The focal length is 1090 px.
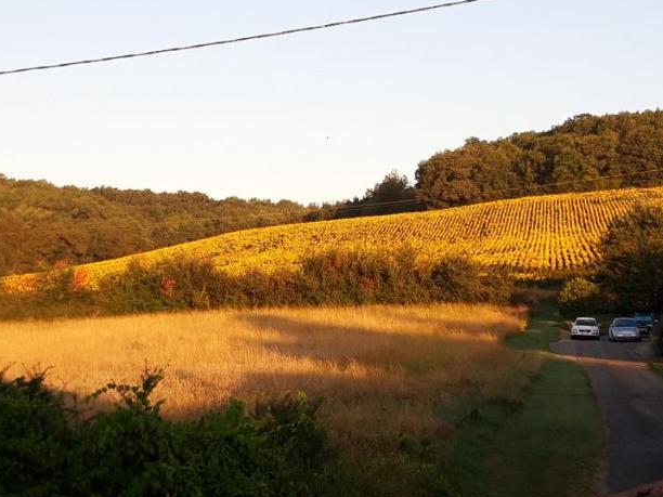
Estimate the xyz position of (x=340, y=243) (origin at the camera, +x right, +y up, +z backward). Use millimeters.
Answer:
(539, 317, -66240)

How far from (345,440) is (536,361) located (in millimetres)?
19062

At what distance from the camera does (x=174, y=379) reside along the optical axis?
23882 mm

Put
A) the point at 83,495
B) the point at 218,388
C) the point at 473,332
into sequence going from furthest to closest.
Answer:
the point at 473,332, the point at 218,388, the point at 83,495

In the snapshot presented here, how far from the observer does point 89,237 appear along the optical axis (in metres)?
67.3

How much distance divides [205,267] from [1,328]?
506 inches

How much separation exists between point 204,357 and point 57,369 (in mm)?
4650

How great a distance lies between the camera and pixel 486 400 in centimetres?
2387

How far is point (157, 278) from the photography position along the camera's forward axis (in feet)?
173

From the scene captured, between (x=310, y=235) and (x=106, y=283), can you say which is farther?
(x=310, y=235)

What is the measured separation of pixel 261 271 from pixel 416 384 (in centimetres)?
3061

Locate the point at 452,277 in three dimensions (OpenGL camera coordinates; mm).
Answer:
(6109, -1494, -55791)

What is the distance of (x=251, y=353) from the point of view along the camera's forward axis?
31198 mm

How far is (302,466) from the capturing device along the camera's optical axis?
12.6 metres

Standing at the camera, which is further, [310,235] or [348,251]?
[310,235]

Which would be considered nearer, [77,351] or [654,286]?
[77,351]

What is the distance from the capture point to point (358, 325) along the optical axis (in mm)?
42841

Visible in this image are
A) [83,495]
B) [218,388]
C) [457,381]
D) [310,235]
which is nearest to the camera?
[83,495]

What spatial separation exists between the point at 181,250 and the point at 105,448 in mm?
58717

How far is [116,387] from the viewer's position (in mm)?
12710

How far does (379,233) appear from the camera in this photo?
78141 mm

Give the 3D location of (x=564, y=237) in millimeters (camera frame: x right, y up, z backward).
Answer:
(16054, 725, -76180)

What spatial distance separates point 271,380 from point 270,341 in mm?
12800
